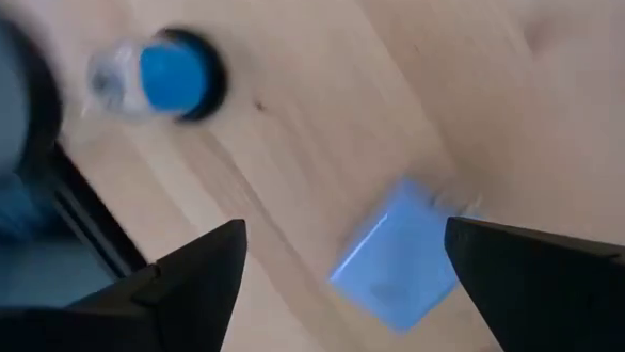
Operator: Is the spot at pixel (129, 248) more remote from the camera than the pale blue rectangle at (393, 268)? Reply YES or NO.
Robot: YES
Operator: Which is more close to camera, the spot at pixel (431, 315) or the spot at pixel (539, 186)?
Robot: the spot at pixel (539, 186)
Operator: how far is the pale blue rectangle at (393, 268) from the spot at pixel (577, 115) in real life
No need to be exact.
Robot: 10 cm
Operator: Relative to the spot at pixel (197, 312), how far back does the spot at pixel (193, 29) sit? No need to be exact.
Robot: 9 cm
